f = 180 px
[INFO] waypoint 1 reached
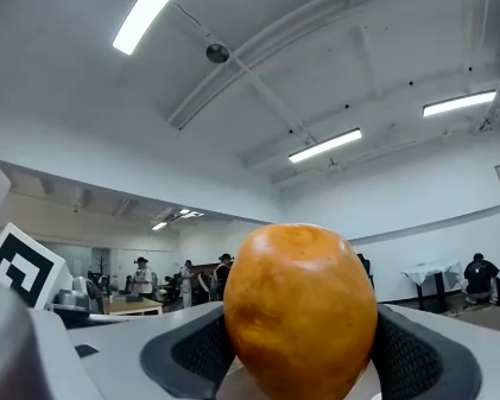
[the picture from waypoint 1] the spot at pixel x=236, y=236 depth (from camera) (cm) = 611
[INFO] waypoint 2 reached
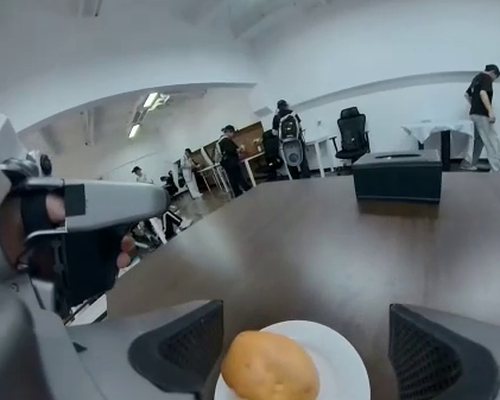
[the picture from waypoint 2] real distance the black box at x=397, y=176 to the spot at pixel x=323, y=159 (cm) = 362
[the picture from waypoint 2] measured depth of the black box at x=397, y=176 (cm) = 31
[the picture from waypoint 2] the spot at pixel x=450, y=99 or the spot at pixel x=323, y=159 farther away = spot at pixel x=323, y=159
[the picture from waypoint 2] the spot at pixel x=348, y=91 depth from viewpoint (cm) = 269
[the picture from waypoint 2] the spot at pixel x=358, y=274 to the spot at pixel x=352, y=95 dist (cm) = 358
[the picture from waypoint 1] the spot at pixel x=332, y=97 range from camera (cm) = 258
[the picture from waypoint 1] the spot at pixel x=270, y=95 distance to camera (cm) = 259
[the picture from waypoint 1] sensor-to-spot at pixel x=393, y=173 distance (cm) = 305
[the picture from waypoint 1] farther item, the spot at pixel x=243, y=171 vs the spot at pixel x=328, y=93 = spot at pixel x=243, y=171
